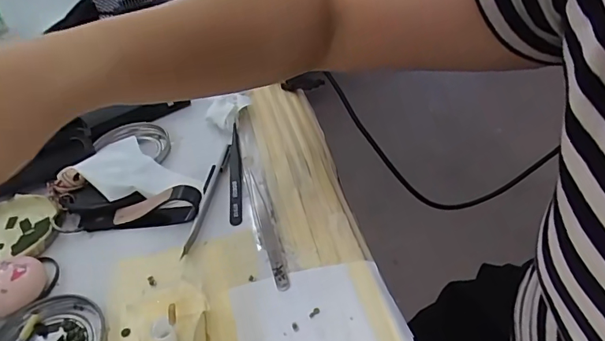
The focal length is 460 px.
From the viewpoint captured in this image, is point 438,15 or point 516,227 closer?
point 438,15

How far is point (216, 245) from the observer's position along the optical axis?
363 millimetres

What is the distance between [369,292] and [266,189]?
5.36 inches

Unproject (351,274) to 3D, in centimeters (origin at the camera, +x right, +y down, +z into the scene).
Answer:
(3.5, 7.4, 32.8)

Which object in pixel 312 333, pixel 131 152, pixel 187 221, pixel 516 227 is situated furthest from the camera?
pixel 516 227

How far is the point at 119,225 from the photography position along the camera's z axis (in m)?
0.387

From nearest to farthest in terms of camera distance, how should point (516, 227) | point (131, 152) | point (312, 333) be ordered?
point (312, 333) → point (131, 152) → point (516, 227)

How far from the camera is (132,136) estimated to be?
0.470 meters

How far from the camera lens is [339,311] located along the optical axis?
1.005 feet

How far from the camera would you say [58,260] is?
1.213ft

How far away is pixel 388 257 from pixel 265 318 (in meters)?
1.022

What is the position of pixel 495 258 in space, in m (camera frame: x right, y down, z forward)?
(0.524, 0.239, 1.237)

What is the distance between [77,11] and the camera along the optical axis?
1.969 feet

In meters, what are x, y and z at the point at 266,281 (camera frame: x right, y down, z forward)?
(-0.026, 0.081, 0.333)

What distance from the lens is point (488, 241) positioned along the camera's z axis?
4.131 ft

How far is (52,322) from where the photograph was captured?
0.325 meters

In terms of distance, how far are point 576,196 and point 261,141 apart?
0.944 ft

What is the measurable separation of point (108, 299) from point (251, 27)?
218 millimetres

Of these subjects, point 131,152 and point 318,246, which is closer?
point 318,246

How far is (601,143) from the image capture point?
22.6 centimetres

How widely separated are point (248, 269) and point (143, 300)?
7.9 cm

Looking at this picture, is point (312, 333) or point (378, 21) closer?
point (312, 333)

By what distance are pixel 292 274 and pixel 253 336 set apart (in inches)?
2.14
